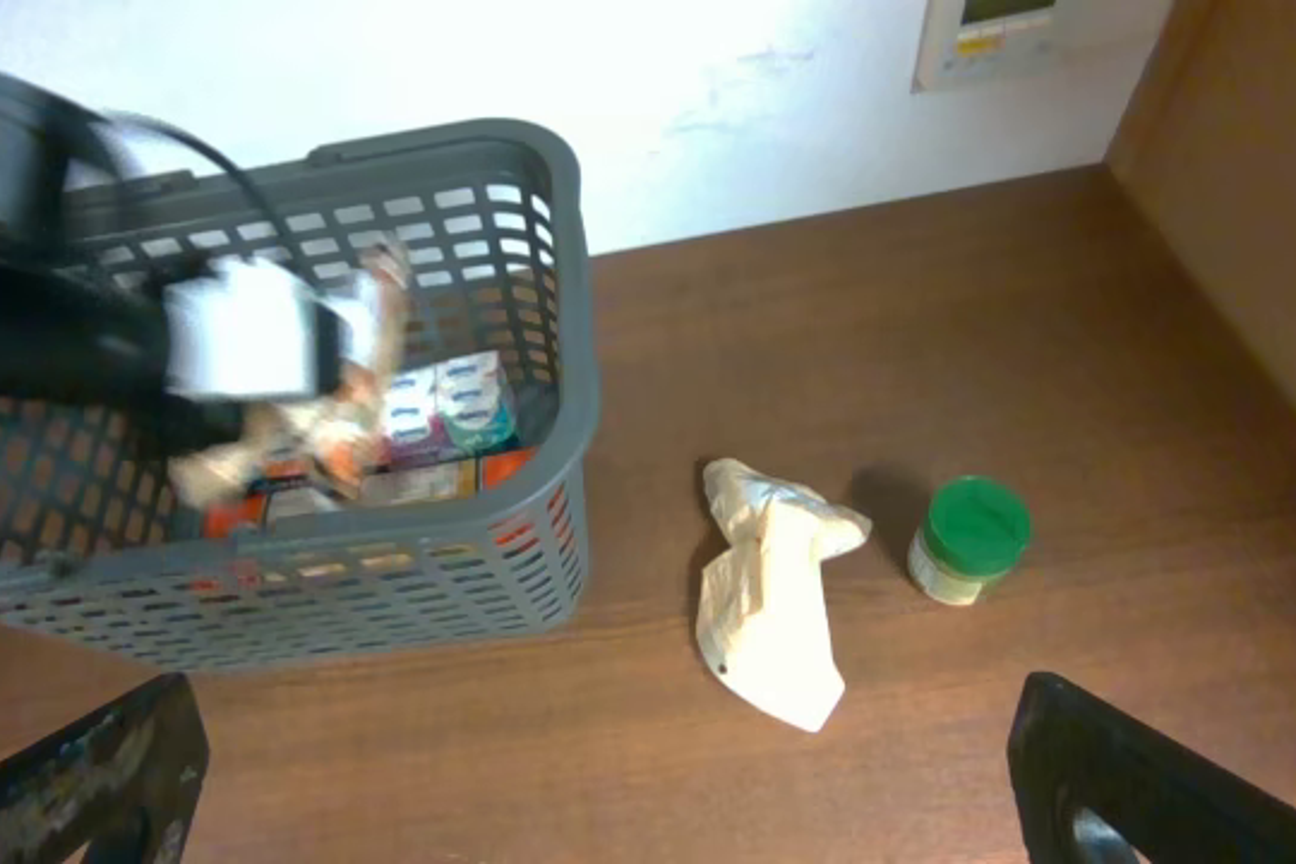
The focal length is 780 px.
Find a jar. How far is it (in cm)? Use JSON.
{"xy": [975, 529], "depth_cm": 52.4}
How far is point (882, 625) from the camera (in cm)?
57.9
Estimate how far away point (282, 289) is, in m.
0.35
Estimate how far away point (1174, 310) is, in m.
0.70
